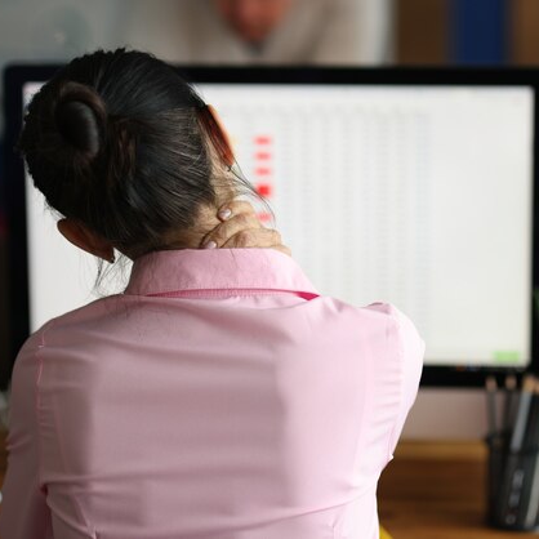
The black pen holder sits 5.6 ft from the camera.
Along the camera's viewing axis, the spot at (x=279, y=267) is 4.8 ft out.
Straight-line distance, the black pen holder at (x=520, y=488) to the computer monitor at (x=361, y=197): 1.2 ft.
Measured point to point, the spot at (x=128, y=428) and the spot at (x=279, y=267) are 0.6 ft apart.
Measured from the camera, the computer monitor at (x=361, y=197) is 6.1 ft away.
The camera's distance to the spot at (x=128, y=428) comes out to 4.6 ft.
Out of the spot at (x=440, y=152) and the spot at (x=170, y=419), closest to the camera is the spot at (x=170, y=419).
